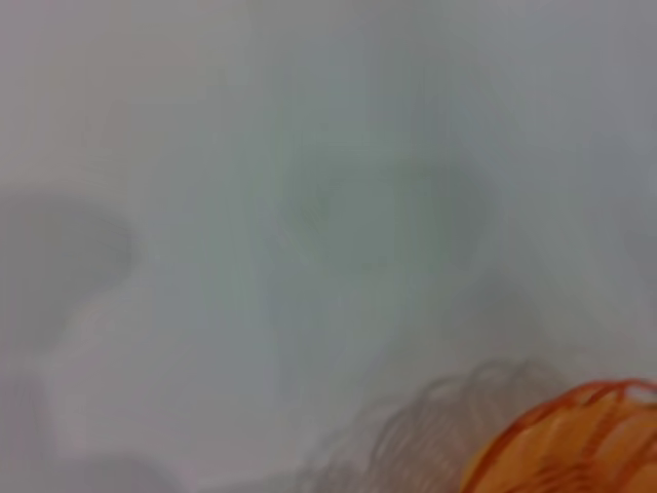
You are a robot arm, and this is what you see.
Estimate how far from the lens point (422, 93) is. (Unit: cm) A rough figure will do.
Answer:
Roughly 32cm
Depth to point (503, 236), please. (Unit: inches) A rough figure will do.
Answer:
Roughly 13in
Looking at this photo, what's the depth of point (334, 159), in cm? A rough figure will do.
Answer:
Roughly 28cm
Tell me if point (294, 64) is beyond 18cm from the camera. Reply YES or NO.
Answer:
YES
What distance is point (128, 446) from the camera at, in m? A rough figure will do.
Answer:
Roughly 0.22m
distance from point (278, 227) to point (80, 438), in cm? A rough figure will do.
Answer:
Roughly 11cm
